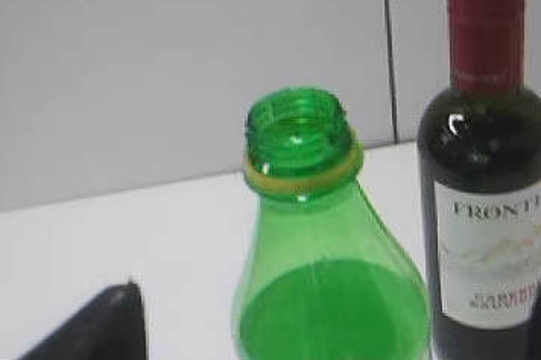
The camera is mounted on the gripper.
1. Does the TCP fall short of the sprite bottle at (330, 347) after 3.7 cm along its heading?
Yes.
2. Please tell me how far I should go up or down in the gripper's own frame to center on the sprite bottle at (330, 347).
Down: 5.9 cm.
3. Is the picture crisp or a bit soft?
A bit soft and grainy.
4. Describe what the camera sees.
An open green plastic bottle with liquid inside stands on a white surface, with a dark wine bottle to its right. A plain light grey wall or panel with a dark vertical seam is behind them. Dark parts, likely the gripper's fingers, show at the lower left and right edge.
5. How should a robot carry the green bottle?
Keep it upright and grip gently, since it's open.
